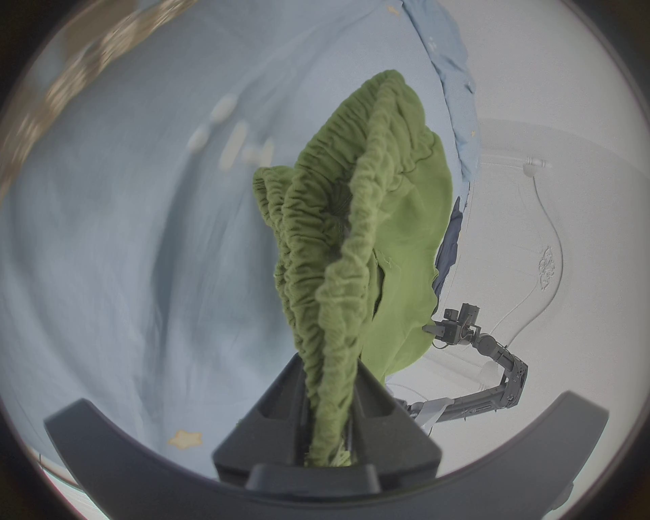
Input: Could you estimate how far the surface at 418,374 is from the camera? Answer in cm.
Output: 80.5
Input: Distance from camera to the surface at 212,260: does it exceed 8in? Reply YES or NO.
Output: NO
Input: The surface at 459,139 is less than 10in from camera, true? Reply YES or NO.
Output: NO
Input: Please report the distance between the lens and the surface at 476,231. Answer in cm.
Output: 80.9
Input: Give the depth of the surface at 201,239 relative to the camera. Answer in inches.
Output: 3.2
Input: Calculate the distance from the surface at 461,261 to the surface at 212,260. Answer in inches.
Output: 44.2
